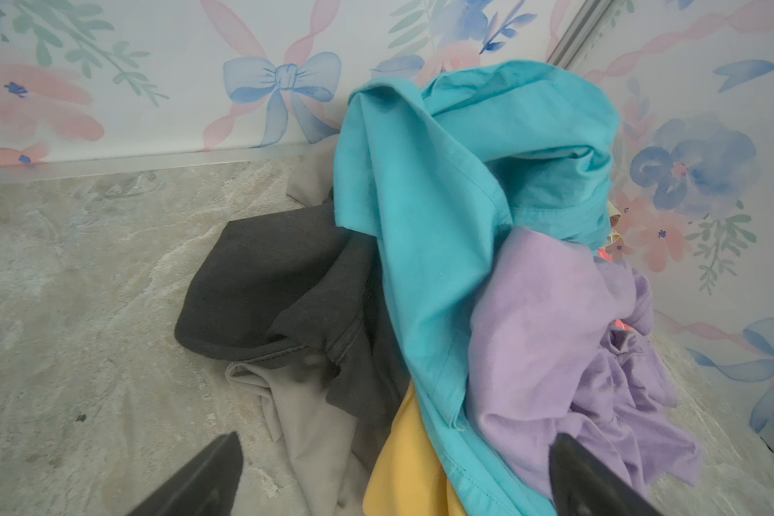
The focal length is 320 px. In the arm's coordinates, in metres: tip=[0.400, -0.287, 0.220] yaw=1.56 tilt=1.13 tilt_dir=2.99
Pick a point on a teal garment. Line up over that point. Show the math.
Teal garment: pixel (457, 194)
Going straight down, the gripper lands at: (314, 498)
Offset right in the image ≈ 0.058 m
Offset up in the image ≈ 0.157 m
Image right, in the arm's axes = (cos(yaw), sin(yaw)) = (cos(1.56), sin(1.56)) = (0.011, 1.000)
Image up, in the arm's axes = (-sin(yaw), cos(yaw)) = (-1.000, 0.011)
Move = offset right × image right + offset up × image up = 0.058 × (0.011, 1.000) + 0.157 × (-1.000, 0.011) = (-0.156, 0.060) m
Goal = tip + move = (0.400, -0.287) + (-0.156, 0.060) = (0.244, -0.227) m
Length of the move = √((-0.156)² + 0.060²) = 0.167 m
Already lined up (within 0.02 m)? 0.167 ≥ 0.02, so no
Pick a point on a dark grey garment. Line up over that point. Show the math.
Dark grey garment: pixel (284, 292)
Going straight down, the gripper lands at: (314, 498)
Offset right in the image ≈ -0.050 m
Offset up in the image ≈ 0.138 m
Image right, in the arm's axes = (cos(yaw), sin(yaw)) = (cos(1.56), sin(1.56)) = (0.011, 1.000)
Image up, in the arm's axes = (-sin(yaw), cos(yaw)) = (-1.000, 0.011)
Move = offset right × image right + offset up × image up = -0.050 × (0.011, 1.000) + 0.138 × (-1.000, 0.011) = (-0.139, -0.048) m
Goal = tip + move = (0.400, -0.287) + (-0.139, -0.048) = (0.261, -0.335) m
Length of the move = √((-0.139)² + (-0.048)²) = 0.147 m
Already lined up (within 0.02 m)? 0.147 ≥ 0.02, so no
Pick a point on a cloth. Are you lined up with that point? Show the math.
Cloth: pixel (562, 373)
Going straight down, the gripper lands at: (314, 498)
Offset right in the image ≈ 0.163 m
Offset up in the image ≈ 0.068 m
Image right, in the arm's axes = (cos(yaw), sin(yaw)) = (cos(1.56), sin(1.56)) = (0.011, 1.000)
Image up, in the arm's axes = (-sin(yaw), cos(yaw)) = (-1.000, 0.011)
Move = offset right × image right + offset up × image up = 0.163 × (0.011, 1.000) + 0.068 × (-1.000, 0.011) = (-0.066, 0.164) m
Goal = tip + move = (0.400, -0.287) + (-0.066, 0.164) = (0.334, -0.123) m
Length of the move = √((-0.066)² + 0.164²) = 0.177 m
Lined up (within 0.02 m)? 0.177 ≥ 0.02, so no
